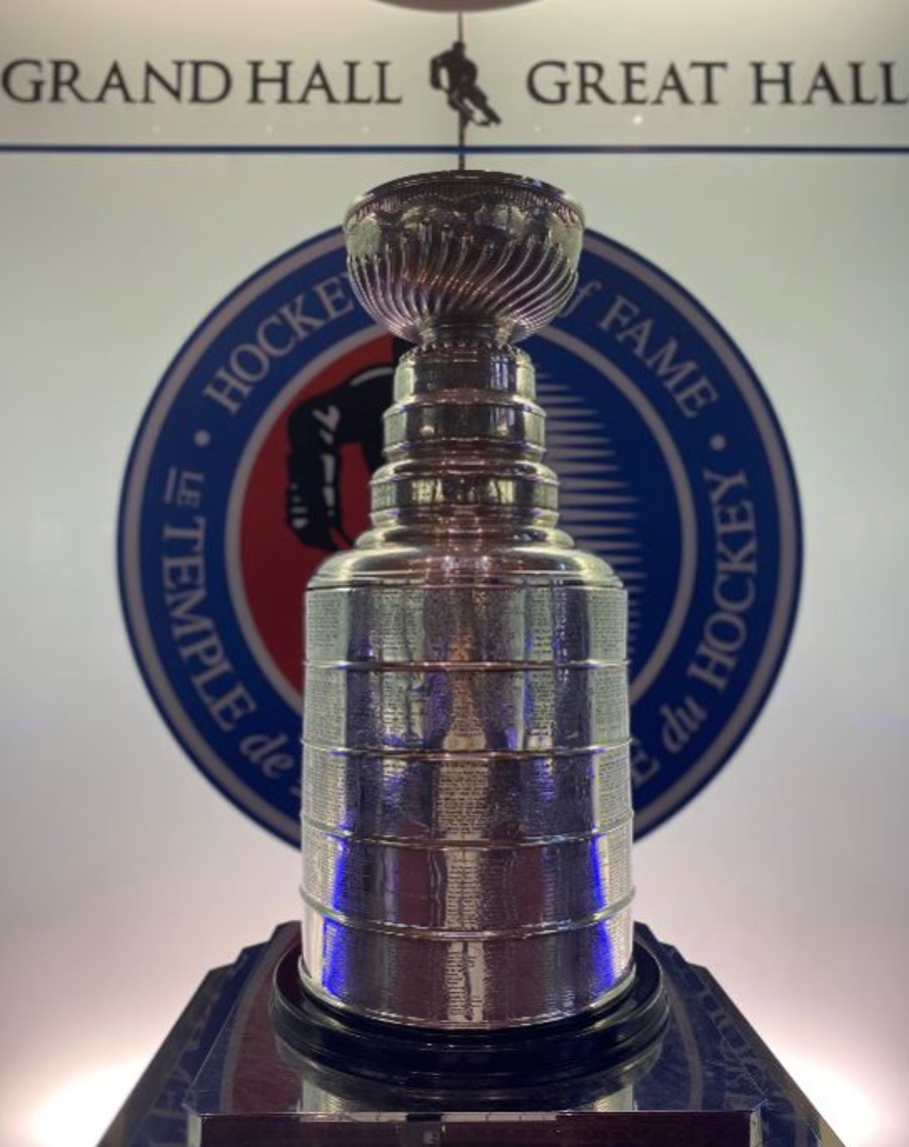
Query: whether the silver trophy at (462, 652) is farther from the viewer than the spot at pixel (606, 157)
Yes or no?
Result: No
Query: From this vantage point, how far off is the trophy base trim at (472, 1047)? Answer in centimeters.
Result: 129.8 centimeters from the camera.
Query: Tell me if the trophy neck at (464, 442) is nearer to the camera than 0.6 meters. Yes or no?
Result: No
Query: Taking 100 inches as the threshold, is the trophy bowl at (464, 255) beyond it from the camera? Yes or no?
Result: No
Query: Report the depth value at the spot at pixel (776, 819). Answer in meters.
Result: I'd say 2.099 meters.
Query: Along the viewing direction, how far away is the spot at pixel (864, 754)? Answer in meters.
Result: I'd estimate 2.100 meters.
